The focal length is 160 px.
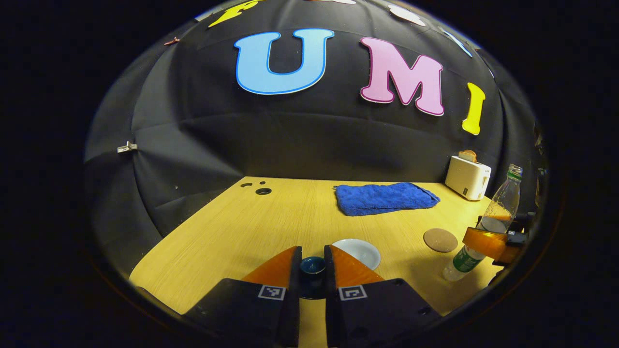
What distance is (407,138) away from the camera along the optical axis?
0.497m

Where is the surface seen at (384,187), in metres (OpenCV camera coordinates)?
(0.251, 0.041, 0.510)

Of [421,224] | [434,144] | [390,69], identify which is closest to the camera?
[421,224]

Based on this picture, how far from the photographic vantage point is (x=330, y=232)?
324mm

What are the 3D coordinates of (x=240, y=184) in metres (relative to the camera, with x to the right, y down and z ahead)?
(-0.300, 0.035, 0.601)

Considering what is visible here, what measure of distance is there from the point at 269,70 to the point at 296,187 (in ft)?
1.606

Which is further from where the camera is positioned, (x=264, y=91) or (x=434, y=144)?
(x=434, y=144)

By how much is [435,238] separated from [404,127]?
430mm

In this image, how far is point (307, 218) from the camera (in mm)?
382

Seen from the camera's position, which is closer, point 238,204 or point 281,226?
point 281,226

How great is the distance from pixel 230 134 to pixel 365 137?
1.624 feet

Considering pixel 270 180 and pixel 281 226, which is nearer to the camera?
pixel 281 226

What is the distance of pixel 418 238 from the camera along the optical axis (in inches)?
10.45

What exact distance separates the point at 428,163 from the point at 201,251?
2.706 feet

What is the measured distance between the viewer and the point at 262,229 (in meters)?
0.322

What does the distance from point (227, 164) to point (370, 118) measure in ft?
1.967

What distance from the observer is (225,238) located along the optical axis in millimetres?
271

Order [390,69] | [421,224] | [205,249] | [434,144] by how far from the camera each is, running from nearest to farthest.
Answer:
[205,249]
[421,224]
[390,69]
[434,144]

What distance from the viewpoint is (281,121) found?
19.33 inches

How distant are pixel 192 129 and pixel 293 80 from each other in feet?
1.503

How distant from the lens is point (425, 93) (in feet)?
1.224

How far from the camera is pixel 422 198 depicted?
1.368 ft

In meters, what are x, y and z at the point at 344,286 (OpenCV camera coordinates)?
(0.018, 0.070, 0.067)
